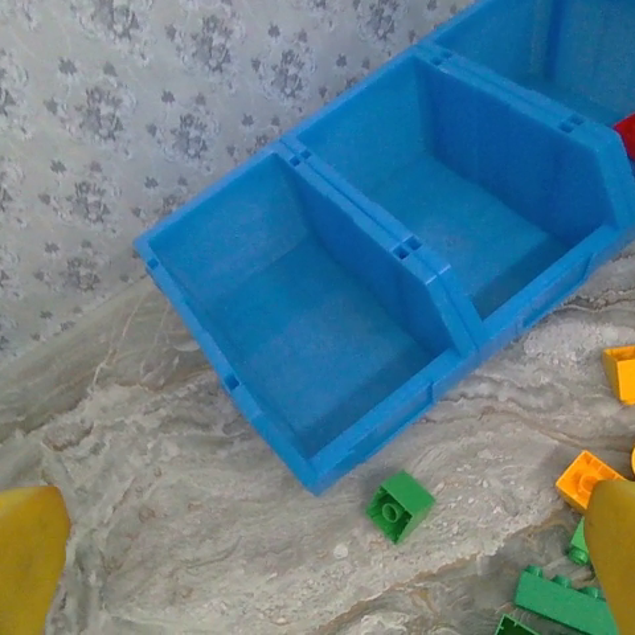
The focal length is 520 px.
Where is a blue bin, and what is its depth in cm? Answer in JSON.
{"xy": [402, 234], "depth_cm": 35.7}
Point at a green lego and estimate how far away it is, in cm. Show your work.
Position in the image: (402, 503)
Edges: (378, 526), (419, 485)
Size in pixels = sqrt((419 - 378)^2 + (526 - 485)^2) = 58 px
Actual size: about 4.2 cm
Distance = focal length * actual size / size in pixels = 520 * 4.2 / 58 = 37.7 cm
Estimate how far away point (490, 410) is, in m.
0.39
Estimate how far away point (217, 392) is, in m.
0.47
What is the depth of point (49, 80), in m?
0.41
